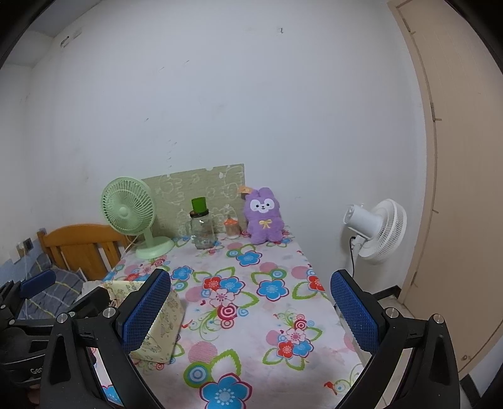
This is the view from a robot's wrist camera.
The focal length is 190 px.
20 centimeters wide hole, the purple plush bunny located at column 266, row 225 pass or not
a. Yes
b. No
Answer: a. Yes
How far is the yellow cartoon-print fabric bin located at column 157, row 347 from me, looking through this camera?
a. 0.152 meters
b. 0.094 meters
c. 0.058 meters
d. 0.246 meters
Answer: d. 0.246 meters
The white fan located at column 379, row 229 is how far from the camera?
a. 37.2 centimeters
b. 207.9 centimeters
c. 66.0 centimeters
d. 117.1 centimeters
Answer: c. 66.0 centimeters
